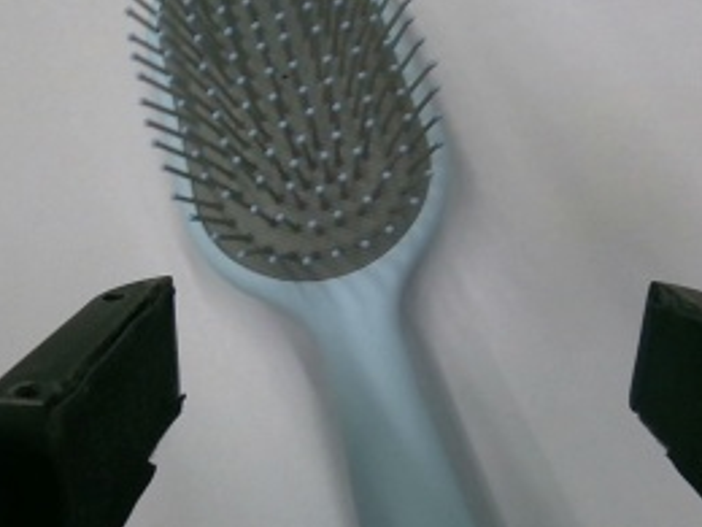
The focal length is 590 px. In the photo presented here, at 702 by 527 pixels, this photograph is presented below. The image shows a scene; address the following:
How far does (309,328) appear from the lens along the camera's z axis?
0.160 m

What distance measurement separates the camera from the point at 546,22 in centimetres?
17.7

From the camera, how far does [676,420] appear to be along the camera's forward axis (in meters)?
0.086

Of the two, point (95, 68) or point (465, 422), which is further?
point (95, 68)

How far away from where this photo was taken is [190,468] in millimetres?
153

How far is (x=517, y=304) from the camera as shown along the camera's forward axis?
0.520 feet

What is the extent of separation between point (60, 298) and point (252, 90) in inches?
3.16

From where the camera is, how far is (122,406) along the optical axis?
0.078 meters

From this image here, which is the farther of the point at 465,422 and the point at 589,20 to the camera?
the point at 589,20

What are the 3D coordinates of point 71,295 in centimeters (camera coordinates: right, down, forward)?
(-8.0, 0.9, 16.6)

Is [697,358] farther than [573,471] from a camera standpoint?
No

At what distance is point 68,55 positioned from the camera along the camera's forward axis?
184 mm

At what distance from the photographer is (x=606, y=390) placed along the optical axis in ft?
0.499

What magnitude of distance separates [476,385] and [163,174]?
10.8 centimetres

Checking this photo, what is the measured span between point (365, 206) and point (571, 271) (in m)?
0.059

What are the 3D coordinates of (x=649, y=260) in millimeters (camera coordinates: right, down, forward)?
(81, -1, 159)

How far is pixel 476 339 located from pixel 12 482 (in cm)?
11.8

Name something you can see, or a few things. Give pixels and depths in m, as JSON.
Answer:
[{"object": "blue hairbrush", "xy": [317, 185], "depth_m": 0.154}]
